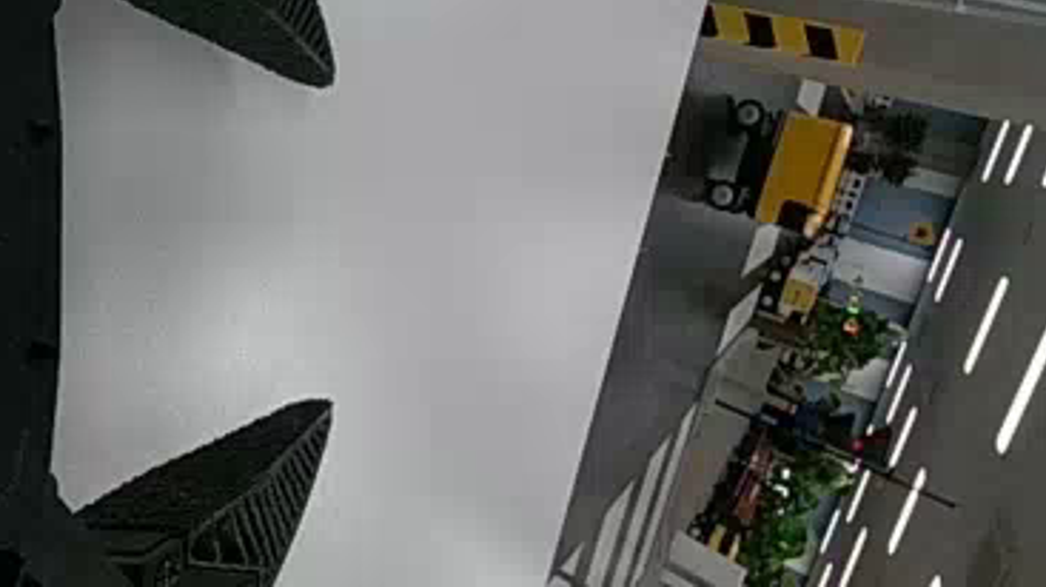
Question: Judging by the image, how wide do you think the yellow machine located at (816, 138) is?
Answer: 0.39 meters

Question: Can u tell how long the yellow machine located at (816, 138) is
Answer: 0.67 meters

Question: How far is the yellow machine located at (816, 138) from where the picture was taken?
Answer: 3.76 meters

